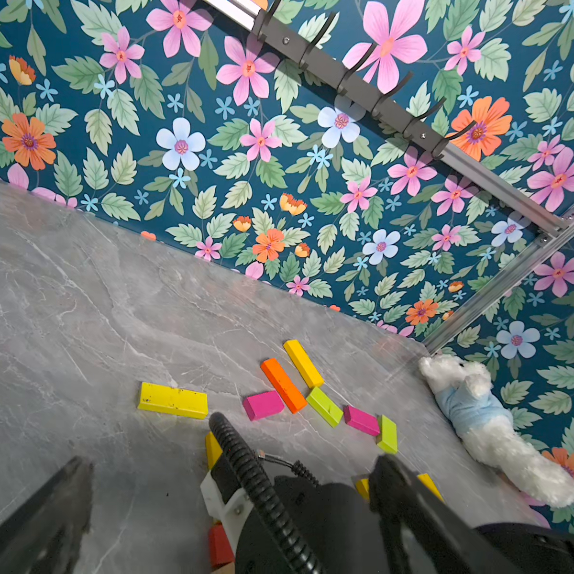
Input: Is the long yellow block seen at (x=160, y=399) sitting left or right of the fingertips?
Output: Left.
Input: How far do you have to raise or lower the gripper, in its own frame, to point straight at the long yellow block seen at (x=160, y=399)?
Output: Down: 20.7 cm.
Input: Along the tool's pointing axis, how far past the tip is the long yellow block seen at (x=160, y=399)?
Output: 23.5 cm.
